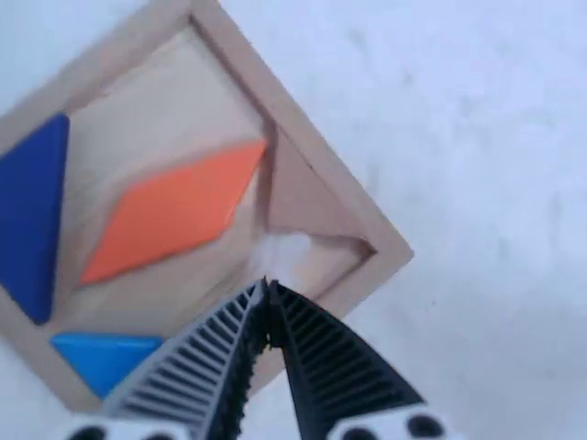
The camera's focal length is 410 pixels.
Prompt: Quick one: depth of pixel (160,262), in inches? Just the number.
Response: 5.6

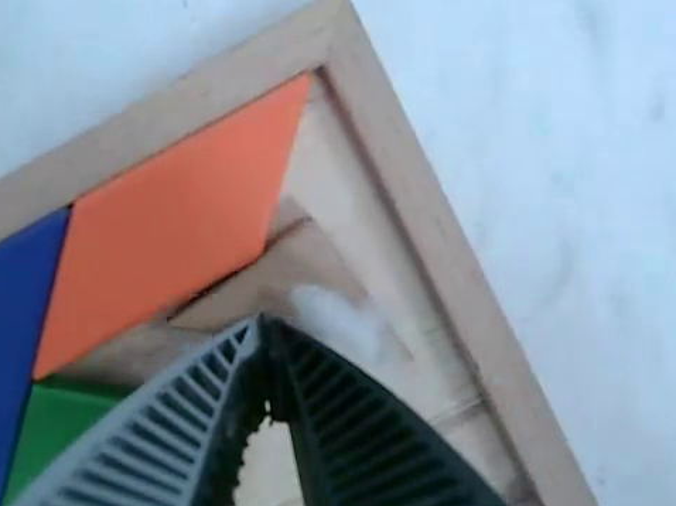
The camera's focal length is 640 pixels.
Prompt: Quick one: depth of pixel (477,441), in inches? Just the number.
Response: 5.5

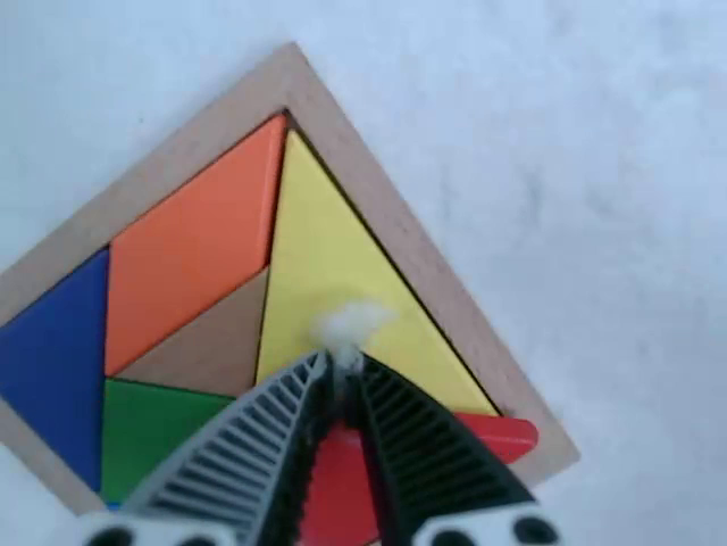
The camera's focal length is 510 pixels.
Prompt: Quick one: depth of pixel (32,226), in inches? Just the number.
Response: 4.9

